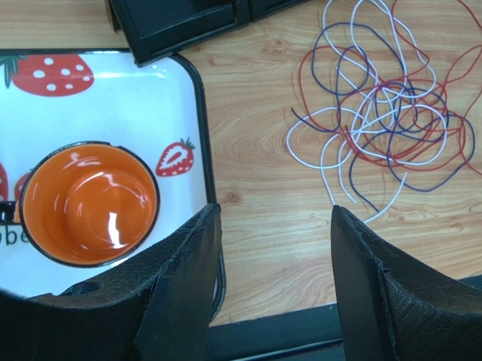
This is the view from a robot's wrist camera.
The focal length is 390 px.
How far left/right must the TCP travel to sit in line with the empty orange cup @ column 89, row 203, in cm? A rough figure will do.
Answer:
Should be 16 cm left.
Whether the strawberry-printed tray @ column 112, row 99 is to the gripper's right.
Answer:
No
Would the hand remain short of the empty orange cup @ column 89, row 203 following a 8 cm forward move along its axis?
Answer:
Yes
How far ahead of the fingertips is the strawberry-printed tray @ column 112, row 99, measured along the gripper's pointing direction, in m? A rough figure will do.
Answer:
Approx. 0.20 m.
